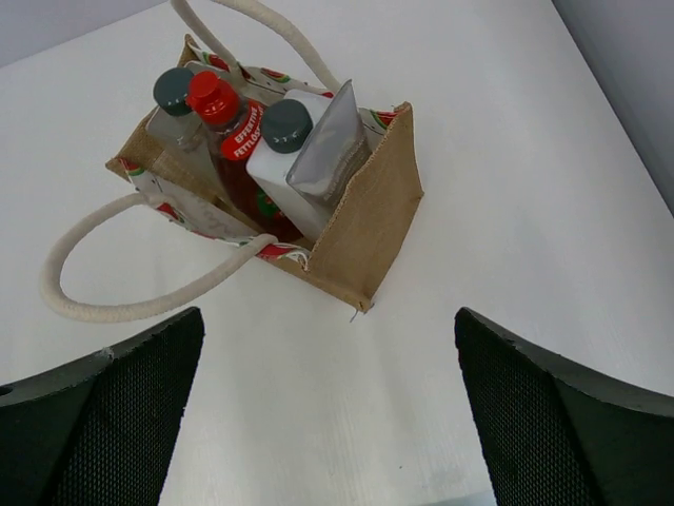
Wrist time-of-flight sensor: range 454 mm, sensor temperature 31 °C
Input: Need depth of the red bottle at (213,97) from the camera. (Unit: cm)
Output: Approximately 26.5 cm.
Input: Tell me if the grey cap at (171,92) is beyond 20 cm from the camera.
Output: Yes.
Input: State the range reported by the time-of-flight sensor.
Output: 454 mm
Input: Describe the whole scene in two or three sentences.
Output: A brown bag with a watermelon-patterned trim and white rope handles sits on a white surface. Inside it are containers with dark caps, a bottle with a red cap and a silvery-grey packet. Two dark, textured gripper fingers reach in from the bottom corners of the view.
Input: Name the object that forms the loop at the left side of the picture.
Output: A white rope handle
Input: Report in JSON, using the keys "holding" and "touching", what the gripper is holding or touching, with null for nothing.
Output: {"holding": null, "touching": null}
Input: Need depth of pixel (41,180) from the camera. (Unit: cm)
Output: Roughly 55.3 cm from the viewpoint.
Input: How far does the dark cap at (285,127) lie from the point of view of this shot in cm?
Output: I'd estimate 27.1 cm.
